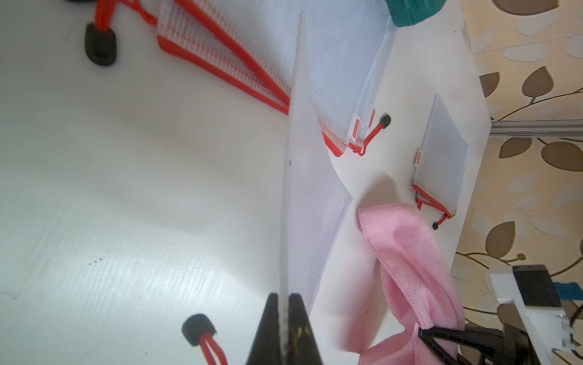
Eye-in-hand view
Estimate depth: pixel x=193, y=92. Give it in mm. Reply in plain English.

In this image, the depth of pixel x=193, y=92 is roughly 169 millimeters.

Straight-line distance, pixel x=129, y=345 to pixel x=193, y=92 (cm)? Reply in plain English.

Going straight from pixel x=129, y=345 to pixel x=193, y=92 covers 18.6 centimeters.

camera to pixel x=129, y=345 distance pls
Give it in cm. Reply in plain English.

From the lens, pixel x=129, y=345 is about 17.1 centimeters away.

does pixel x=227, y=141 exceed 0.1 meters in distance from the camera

Yes.

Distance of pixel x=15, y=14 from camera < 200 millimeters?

Yes.

